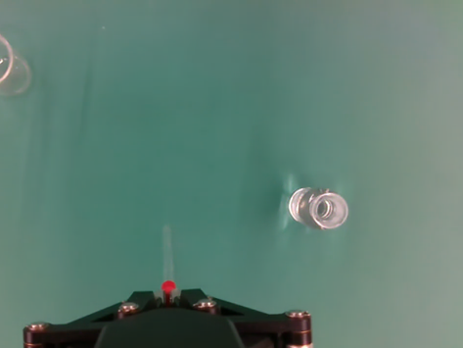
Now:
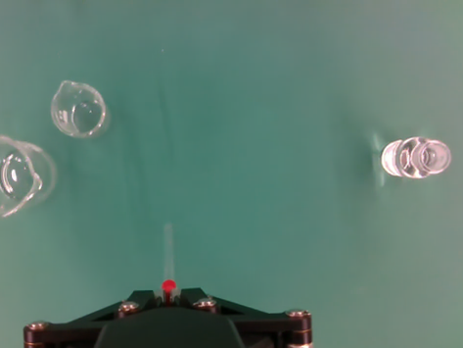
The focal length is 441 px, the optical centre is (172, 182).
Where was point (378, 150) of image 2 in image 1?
[289, 192]
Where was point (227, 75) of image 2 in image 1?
[158, 73]
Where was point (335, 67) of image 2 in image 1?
[268, 95]
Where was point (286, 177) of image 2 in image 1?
[188, 193]
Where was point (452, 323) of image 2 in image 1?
out of view
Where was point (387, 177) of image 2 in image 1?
[289, 222]
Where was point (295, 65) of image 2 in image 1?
[228, 82]
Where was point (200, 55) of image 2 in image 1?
[136, 44]
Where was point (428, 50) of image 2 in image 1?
[367, 105]
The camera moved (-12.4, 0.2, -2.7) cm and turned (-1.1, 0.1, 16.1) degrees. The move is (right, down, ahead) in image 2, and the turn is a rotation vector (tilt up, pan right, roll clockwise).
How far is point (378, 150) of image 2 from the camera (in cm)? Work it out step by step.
Match in image 1: (289, 192)
Lens distortion: small
Without the rotation = (289, 192) rotated by (1.1, -0.1, -16.1) degrees = (285, 151)
Shift in x = 285 - 378 = -93 px
Pixels from centre = 285 - 172 = 113 px
Depth = (focal length * move right - pixels from centre * move ahead) / shift = (441 * (-12.4) - 113 * (-2.7)) / (-93) = (-5468.4 - (-305.1)) / (-93) = -5163.3 / (-93) = 55.5 cm
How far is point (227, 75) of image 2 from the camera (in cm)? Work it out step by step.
Match in image 1: (158, 73)
Lens distortion: small
Without the rotation = (158, 73) rotated by (1.1, -0.1, -16.1) degrees = (126, 72)
Shift in x = 126 - 227 = -101 px
Pixels from centre = 126 - 172 = -46 px
Depth = (focal length * move right - pixels from centre * move ahead) / shift = (441 * (-12.4) - (-46) * (-2.7)) / (-101) = (-5468.4 - 124.2) / (-101) = -5592.6 / (-101) = 55.4 cm
